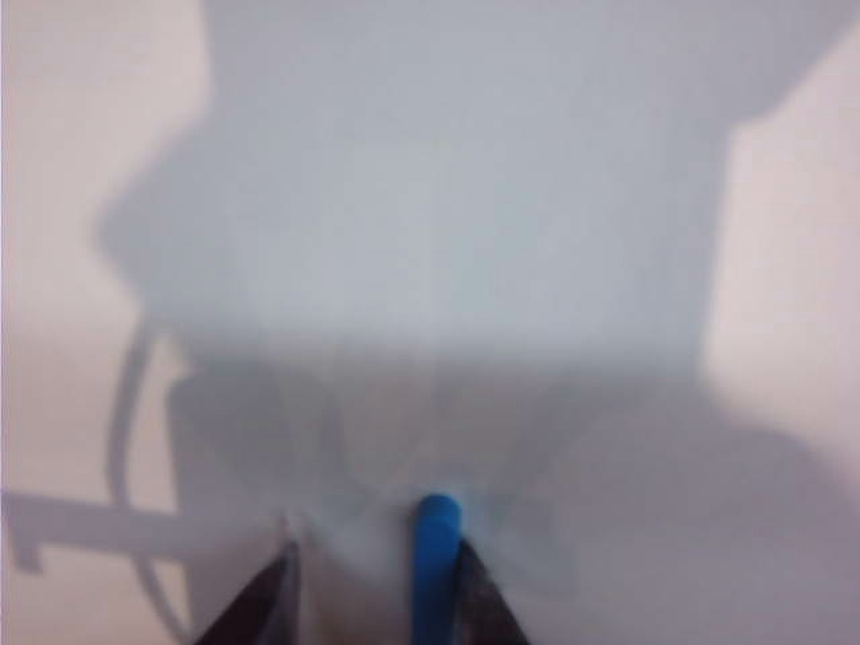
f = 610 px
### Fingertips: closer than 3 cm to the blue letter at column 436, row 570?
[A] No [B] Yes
B

